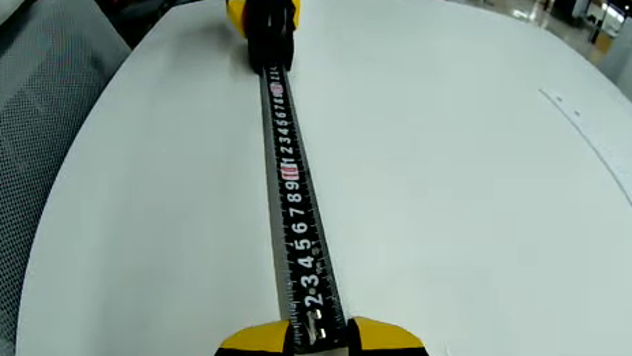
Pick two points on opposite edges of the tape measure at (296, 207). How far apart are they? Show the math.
True span ≈ 2.7 cm
Opposite edges: (271, 214), (316, 203)
Span in the image = √((316 − 271)² + (214 − 203)²) = 46 px
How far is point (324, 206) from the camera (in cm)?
17.2
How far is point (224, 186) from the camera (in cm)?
17.8
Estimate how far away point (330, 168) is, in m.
0.193
